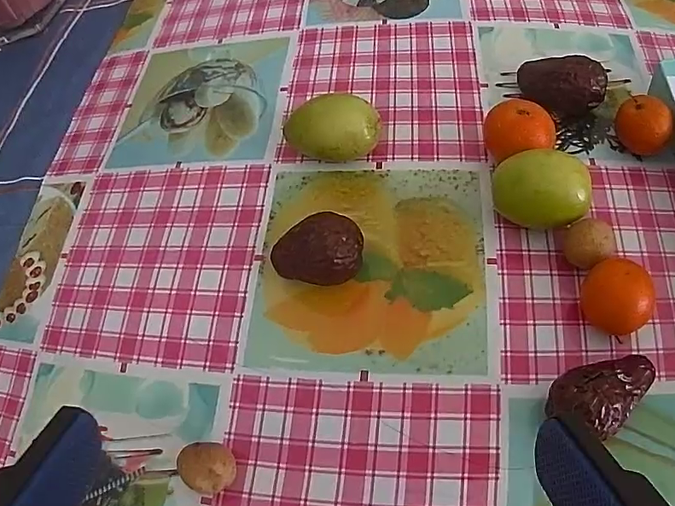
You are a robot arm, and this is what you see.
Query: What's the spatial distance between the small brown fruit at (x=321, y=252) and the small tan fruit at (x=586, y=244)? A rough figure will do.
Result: 122 millimeters
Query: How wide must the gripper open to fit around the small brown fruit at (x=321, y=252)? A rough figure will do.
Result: 40 millimeters
